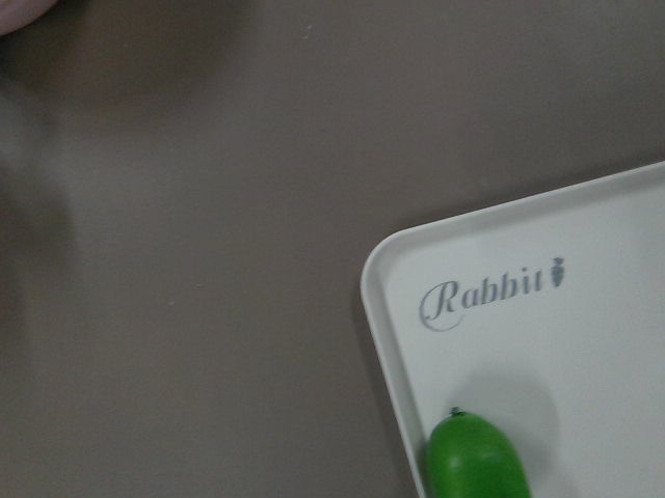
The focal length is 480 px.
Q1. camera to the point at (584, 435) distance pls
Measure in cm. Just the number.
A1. 27.0

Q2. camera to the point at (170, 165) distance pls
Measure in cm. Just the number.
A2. 32.0

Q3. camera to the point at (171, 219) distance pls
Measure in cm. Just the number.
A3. 31.7

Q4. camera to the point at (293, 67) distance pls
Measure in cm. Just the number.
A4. 31.3

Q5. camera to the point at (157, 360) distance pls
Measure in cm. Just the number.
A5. 31.2

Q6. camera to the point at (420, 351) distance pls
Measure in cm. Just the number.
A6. 28.7

